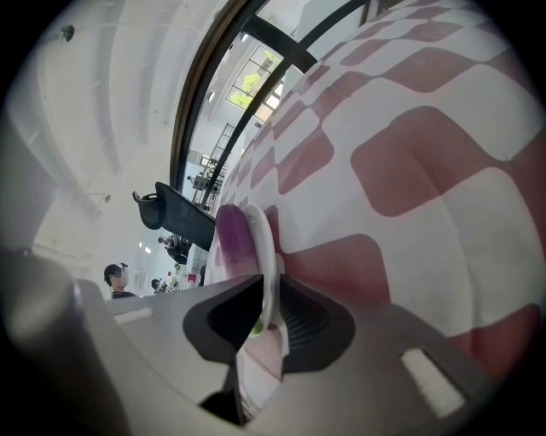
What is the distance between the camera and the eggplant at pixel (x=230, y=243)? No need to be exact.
I'd estimate 15 centimetres.

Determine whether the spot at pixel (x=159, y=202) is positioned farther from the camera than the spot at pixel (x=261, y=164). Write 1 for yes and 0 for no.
1

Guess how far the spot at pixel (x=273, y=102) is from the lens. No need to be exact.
Estimated at 476 centimetres.

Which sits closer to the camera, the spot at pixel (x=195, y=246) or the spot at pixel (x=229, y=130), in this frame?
The spot at pixel (x=195, y=246), I think.

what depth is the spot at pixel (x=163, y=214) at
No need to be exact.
Roughly 66 centimetres.

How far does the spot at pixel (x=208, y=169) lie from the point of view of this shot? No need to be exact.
It's roughly 486 centimetres from the lens.

